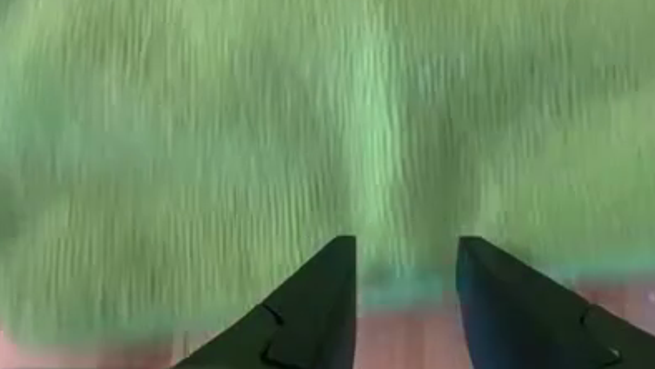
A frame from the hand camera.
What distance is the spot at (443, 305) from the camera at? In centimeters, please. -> Maybe 11.3 cm.
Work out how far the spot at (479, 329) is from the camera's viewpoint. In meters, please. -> 0.091 m.
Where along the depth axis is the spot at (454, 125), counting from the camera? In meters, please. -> 0.112 m, roughly.
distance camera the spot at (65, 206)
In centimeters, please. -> About 12.5 cm.
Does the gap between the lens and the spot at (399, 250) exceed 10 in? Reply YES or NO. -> NO.
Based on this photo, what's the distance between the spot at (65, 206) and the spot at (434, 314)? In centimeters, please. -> About 8.5 cm apart.
